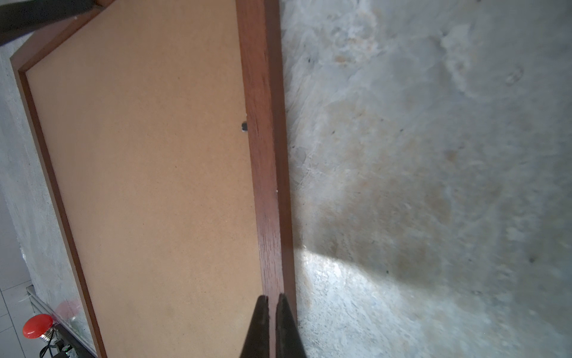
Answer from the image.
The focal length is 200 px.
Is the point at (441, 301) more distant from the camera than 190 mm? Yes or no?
no
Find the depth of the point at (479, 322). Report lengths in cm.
The point at (479, 322) sits about 8.6 cm away.
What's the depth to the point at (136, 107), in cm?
15.2 cm.
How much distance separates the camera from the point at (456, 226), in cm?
About 8.4 cm.
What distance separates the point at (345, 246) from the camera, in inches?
About 4.2 in.
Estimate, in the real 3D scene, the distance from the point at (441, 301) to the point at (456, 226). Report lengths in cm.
Roughly 3.4 cm.
